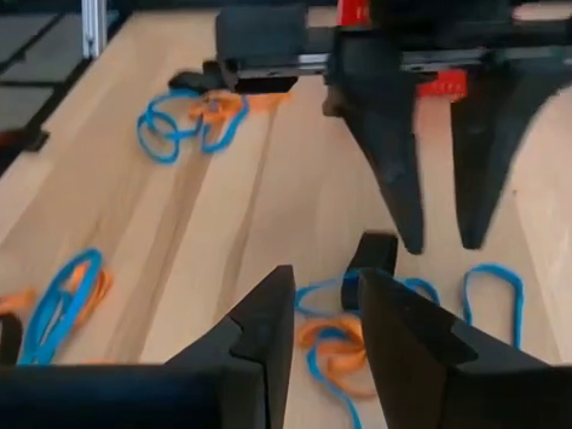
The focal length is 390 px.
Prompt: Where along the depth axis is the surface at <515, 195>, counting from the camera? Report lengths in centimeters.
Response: Roughly 28.1 centimeters.

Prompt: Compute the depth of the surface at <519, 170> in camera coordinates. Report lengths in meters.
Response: Roughly 0.296 meters.

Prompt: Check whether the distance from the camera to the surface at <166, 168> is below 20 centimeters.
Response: No.

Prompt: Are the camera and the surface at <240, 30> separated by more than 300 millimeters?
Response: No.

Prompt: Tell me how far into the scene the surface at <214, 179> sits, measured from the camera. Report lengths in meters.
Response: Roughly 0.318 meters.

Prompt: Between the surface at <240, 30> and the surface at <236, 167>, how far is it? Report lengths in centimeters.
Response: Roughly 19.1 centimeters.

